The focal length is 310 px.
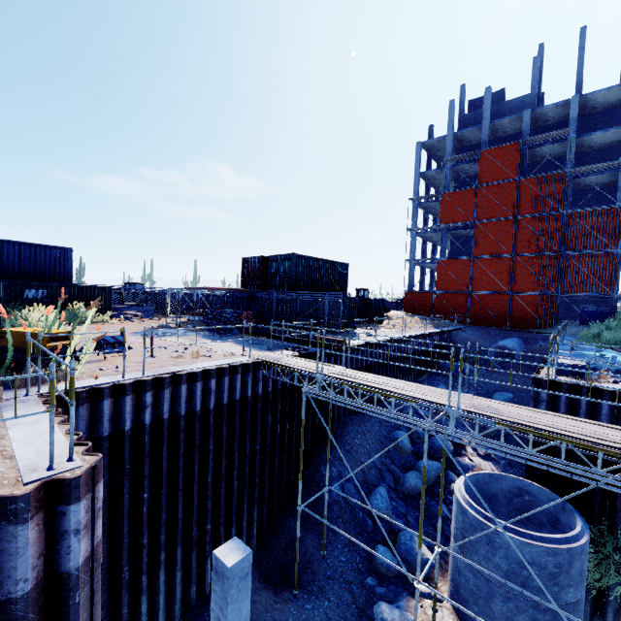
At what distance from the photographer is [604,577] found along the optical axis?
9.11 m

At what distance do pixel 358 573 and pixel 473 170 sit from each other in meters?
43.9

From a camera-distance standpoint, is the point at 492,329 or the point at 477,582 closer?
the point at 477,582

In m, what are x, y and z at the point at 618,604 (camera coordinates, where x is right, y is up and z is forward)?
(9.05, -8.65, 9.12)

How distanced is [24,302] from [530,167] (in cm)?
5019

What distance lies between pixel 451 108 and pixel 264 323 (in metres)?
38.4

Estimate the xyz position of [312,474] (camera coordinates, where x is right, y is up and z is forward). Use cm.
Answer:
(11, -738, 1393)

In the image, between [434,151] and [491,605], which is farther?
[434,151]

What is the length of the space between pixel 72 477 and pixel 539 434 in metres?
7.88

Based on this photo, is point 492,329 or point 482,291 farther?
point 482,291

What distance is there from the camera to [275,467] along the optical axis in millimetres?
12445

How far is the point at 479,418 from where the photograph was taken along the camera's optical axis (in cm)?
684

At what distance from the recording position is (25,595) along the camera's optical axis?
12.1ft

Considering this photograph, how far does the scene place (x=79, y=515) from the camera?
4.05 metres

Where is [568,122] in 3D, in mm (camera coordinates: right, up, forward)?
(28806, 20994, 34719)

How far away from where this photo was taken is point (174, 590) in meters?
9.50

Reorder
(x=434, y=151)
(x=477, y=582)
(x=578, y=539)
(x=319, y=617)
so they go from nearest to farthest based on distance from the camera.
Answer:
(x=578, y=539) → (x=477, y=582) → (x=319, y=617) → (x=434, y=151)

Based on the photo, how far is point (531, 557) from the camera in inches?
316

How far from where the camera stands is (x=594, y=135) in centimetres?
3055

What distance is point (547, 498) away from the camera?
397 inches

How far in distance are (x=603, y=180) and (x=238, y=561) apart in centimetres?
4413

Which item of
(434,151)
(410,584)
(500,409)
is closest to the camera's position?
(500,409)

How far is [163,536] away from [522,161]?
43.2 meters
